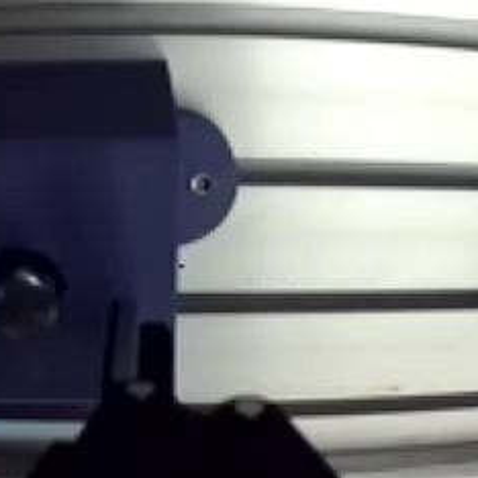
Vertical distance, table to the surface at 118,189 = 70 mm
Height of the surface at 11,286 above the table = 78 mm
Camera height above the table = 234 mm
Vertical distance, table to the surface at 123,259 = 70 mm
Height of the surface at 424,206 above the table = 0 mm
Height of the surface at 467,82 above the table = 0 mm
